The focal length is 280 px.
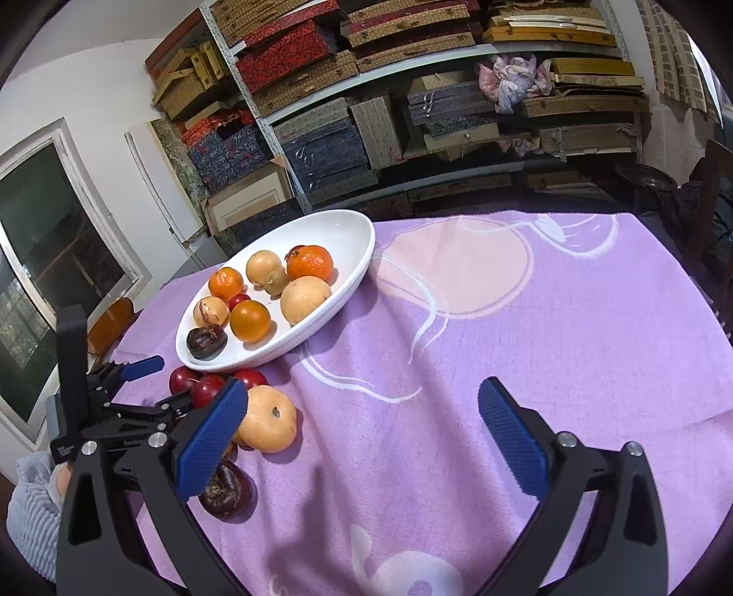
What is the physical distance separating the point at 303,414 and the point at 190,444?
4.89 inches

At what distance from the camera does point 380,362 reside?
7.55 inches

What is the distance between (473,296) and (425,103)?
118.1cm

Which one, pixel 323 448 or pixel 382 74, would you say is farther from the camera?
pixel 382 74

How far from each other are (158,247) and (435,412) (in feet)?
5.517

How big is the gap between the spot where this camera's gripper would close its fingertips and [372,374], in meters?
0.055

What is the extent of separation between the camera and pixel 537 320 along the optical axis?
0.170 m

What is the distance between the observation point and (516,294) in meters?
0.194

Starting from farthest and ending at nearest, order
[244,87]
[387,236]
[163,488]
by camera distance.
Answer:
1. [244,87]
2. [387,236]
3. [163,488]

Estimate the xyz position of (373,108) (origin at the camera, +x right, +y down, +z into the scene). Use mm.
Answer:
(52, -884, 1080)

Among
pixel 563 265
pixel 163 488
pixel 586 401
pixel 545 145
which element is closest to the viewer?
pixel 163 488

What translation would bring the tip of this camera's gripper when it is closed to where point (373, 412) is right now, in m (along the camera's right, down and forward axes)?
(0.006, 0.029, 0.029)

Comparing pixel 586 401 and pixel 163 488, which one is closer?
pixel 163 488

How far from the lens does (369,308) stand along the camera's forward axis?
24.0 centimetres

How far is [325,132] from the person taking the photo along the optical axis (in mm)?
1185

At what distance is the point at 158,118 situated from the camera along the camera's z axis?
1.123 metres

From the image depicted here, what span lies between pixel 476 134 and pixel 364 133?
52.0 cm

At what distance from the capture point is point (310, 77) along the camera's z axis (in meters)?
0.962

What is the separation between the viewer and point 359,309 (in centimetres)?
24.2

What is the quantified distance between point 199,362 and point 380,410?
19.2 cm

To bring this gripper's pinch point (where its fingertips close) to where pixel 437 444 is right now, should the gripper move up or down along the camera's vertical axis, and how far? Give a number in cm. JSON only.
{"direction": "down", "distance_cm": 4.2}

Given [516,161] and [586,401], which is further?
[516,161]

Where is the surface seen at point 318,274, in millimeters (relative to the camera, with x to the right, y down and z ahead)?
(-41, -25, 264)

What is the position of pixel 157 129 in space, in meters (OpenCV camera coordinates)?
(-1.247, -1.049, 1.140)

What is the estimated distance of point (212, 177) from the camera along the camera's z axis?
148.9 cm

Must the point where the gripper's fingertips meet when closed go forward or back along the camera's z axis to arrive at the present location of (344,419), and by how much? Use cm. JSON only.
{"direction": "forward", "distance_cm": 2.9}

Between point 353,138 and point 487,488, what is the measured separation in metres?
1.396
